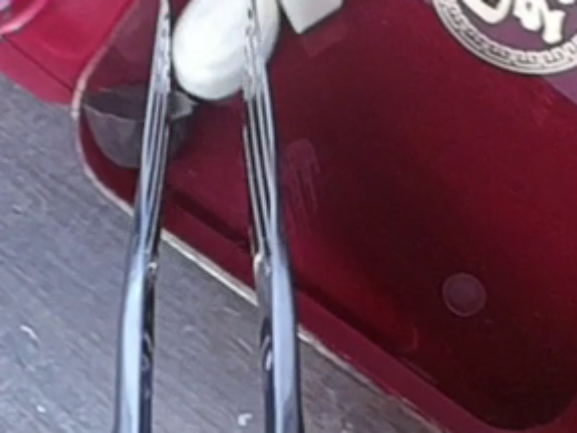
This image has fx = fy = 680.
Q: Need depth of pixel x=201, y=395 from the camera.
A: The depth of pixel x=201, y=395 is 18.1 cm.
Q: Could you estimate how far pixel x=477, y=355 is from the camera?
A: The estimated depth of pixel x=477, y=355 from the camera is 17.3 cm.
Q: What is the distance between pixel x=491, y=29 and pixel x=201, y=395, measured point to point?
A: The distance of pixel x=491, y=29 from pixel x=201, y=395 is about 13.2 cm.
